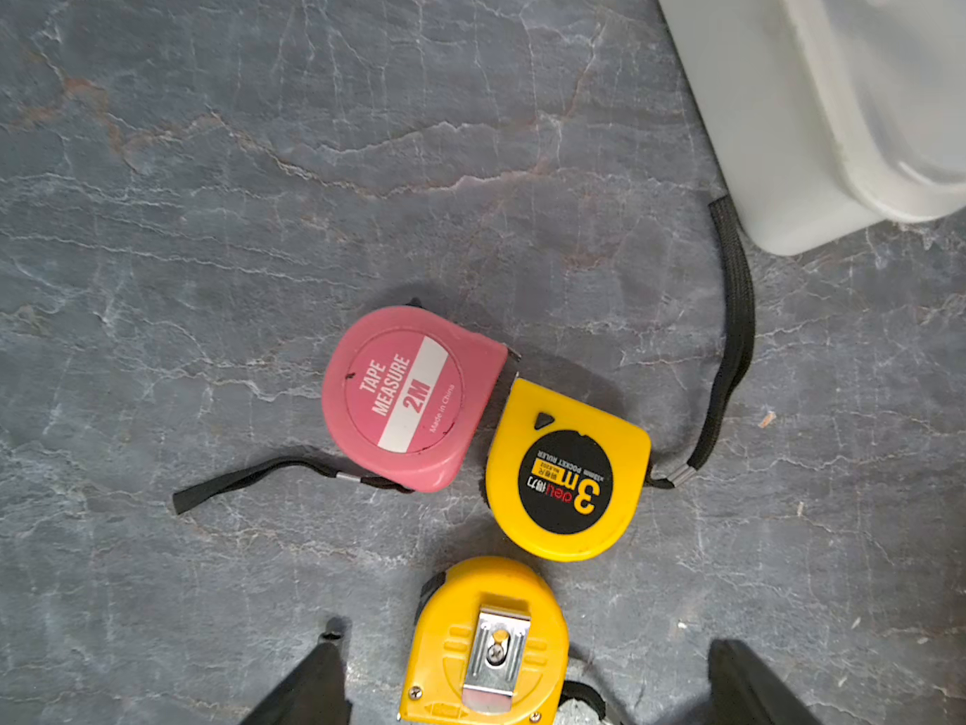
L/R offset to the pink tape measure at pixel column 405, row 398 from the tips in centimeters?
4.2 cm to the left.
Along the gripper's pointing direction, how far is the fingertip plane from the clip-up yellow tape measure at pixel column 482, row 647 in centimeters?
5.1 cm.
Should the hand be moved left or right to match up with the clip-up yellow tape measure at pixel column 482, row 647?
Left.
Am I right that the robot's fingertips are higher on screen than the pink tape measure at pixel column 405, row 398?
No.
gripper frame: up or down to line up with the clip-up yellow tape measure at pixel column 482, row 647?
Down.
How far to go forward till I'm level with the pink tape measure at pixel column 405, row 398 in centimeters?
9.1 cm.
